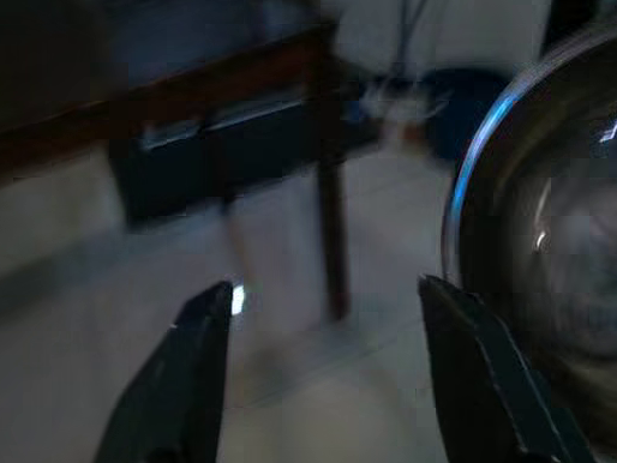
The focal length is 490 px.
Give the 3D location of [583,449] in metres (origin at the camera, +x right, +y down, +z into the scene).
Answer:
(0.038, 0.030, 0.069)

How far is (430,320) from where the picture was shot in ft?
0.361

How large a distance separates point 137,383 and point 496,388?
55 mm

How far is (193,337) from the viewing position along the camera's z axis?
0.083 metres

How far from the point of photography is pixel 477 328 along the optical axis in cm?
8.6

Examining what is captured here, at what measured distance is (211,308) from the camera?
0.092 metres

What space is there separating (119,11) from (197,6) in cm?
15.2

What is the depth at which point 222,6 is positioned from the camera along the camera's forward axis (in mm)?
886

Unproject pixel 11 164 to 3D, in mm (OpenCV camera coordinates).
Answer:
(-342, -77, 548)

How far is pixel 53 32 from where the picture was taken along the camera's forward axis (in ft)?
2.844

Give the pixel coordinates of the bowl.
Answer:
[570, 308]

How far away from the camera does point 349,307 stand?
106.7cm

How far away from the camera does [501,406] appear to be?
0.235ft
